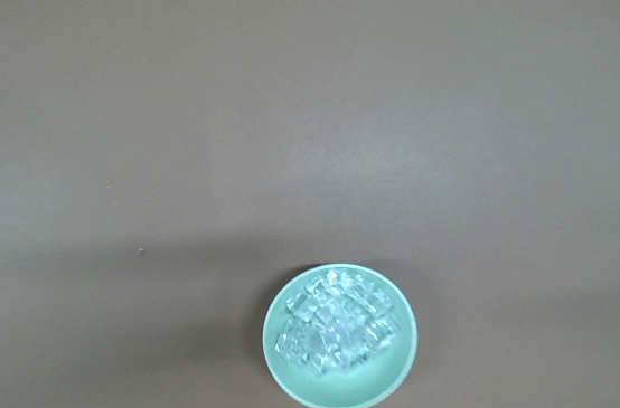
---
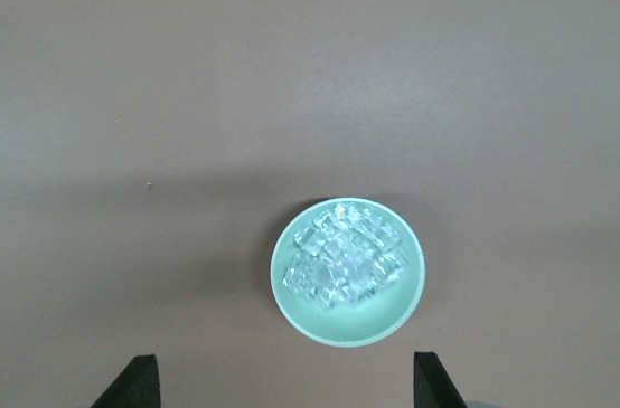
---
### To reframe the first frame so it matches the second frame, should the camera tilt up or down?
down

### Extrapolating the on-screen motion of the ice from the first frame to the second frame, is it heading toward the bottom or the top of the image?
the top

